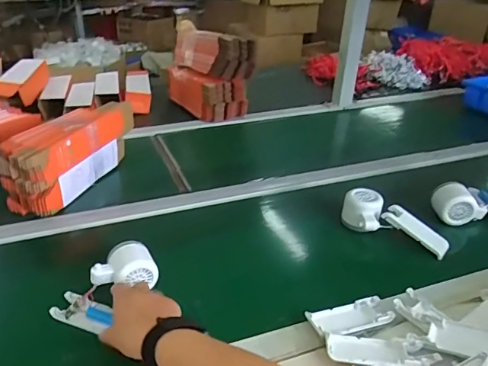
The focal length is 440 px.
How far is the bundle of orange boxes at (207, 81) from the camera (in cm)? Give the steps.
Opposite edges: (209, 31), (209, 122)
Real size ≈ 23.3 cm
Size in the image = 122 - 31 = 91 px
Depth = focal length × real size / size in the image = 440 × 23.3 / 91 = 112.7 cm
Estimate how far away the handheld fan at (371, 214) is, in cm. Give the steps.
Opposite edges: (342, 206), (449, 244)
Real size ≈ 18.2 cm
Size in the image = √((449 - 342)² + (244 - 206)²) = 114 px
Depth = focal length × real size / size in the image = 440 × 18.2 / 114 = 70.2 cm
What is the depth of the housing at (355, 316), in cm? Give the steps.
Opposite edges: (314, 329), (393, 311)
Real size ≈ 10.1 cm
Size in the image = √((393 - 314)² + (329 - 311)²) = 81 px
Depth = focal length × real size / size in the image = 440 × 10.1 / 81 = 54.9 cm
